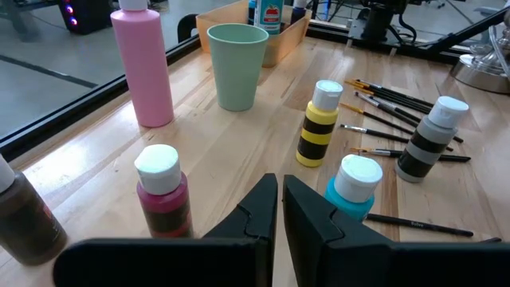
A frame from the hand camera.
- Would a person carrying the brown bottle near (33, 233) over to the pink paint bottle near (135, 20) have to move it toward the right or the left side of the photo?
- Right
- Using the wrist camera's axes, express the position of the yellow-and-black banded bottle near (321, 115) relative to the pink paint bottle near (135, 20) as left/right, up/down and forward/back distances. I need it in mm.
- 192 millimetres right, 97 millimetres down, 5 millimetres forward
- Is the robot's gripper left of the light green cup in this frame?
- No
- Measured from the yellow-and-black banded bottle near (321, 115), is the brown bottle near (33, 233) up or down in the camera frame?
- Down
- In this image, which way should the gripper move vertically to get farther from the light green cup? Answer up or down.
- Down
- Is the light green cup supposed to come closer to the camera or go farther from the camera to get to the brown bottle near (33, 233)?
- Closer
